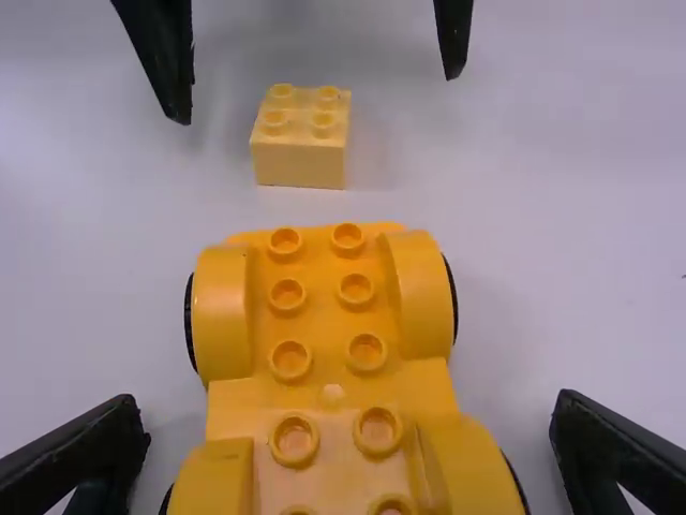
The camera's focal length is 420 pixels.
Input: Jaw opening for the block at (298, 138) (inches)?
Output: 1.3 in.
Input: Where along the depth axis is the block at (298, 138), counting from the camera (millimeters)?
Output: 140 mm.
